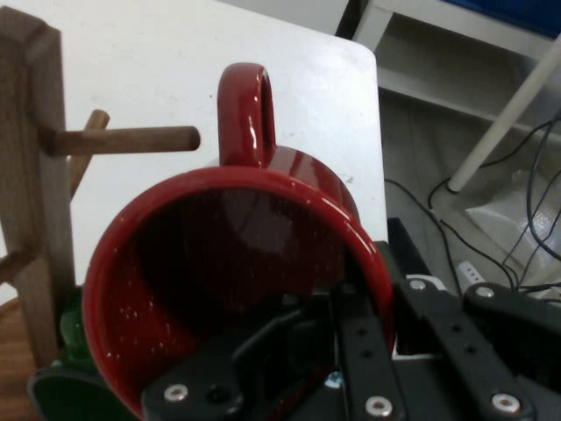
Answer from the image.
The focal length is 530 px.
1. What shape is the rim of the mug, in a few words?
Round, like a circle
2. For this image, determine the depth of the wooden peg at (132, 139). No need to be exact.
~19cm.
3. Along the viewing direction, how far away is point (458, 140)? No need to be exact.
~160cm.
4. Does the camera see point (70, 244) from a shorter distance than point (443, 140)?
Yep.
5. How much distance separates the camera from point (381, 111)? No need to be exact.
~158cm.
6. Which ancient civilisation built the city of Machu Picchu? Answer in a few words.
The Inca
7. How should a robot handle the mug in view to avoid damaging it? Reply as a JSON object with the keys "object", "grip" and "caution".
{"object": "mug", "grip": "hold it firmly but gently by the wall or handle", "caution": "avoid squeezing too hard, dropping it or knocking it against the wooden stand"}
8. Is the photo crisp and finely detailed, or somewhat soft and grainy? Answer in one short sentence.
The photo is somewhat soft and grainy.
